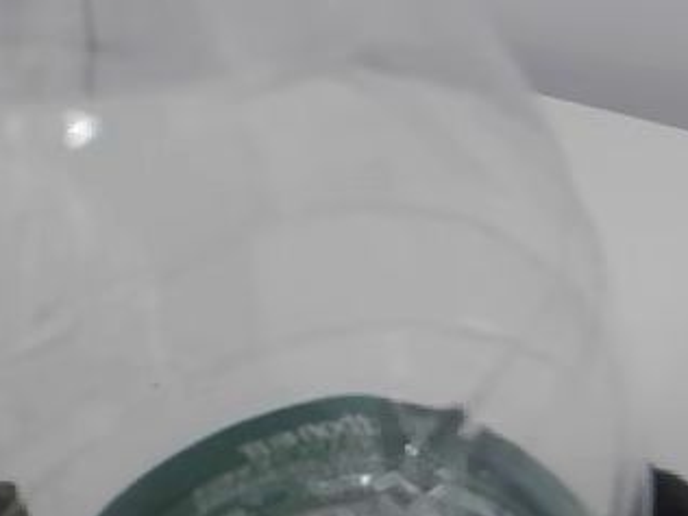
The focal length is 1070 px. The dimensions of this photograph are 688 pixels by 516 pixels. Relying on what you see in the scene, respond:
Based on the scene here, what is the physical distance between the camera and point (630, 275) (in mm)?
264

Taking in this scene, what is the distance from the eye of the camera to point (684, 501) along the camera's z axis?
107mm

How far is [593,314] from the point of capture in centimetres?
25.8

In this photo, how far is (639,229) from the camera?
0.276m

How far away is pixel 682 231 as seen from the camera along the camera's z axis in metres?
0.273

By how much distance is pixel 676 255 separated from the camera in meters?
0.267

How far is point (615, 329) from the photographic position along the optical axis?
0.826 feet

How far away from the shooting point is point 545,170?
0.304 m
